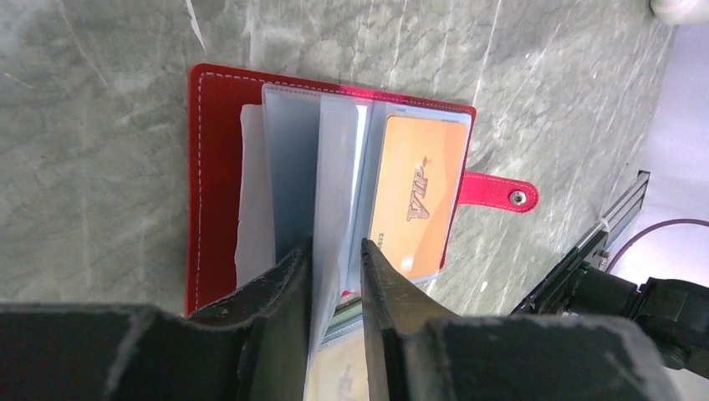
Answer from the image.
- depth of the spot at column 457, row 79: 20.2 cm.
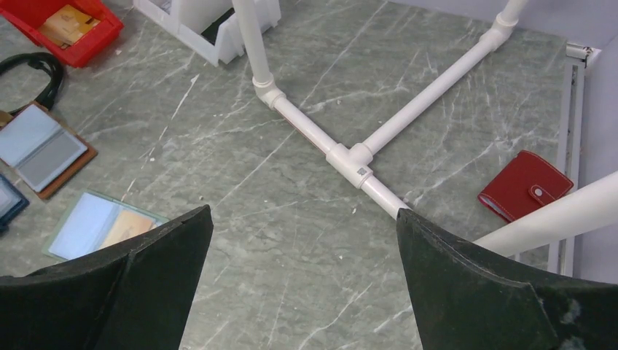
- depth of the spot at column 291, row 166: 48.5 cm.
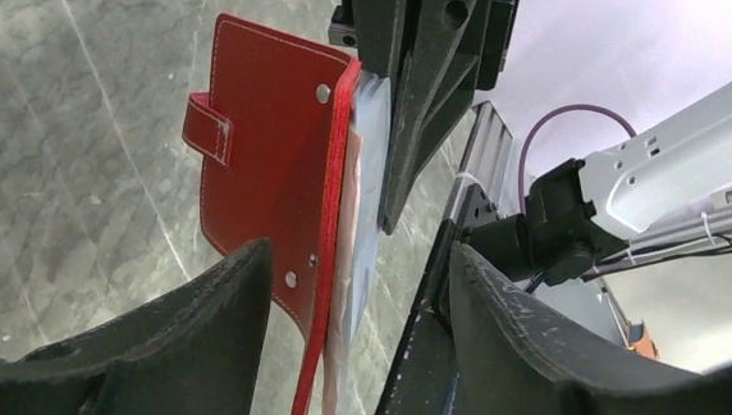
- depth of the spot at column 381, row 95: 17.4 cm.
